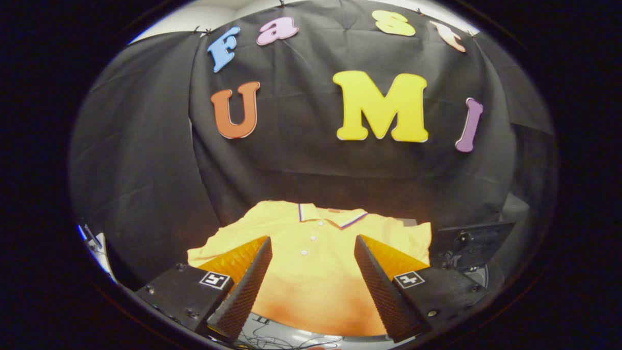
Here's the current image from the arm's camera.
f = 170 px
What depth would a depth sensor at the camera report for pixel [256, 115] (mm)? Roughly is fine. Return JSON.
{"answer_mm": 662}
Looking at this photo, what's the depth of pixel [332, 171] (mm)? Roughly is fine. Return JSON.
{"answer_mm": 690}
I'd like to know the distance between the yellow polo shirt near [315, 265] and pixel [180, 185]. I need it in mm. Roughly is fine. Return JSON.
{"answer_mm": 821}
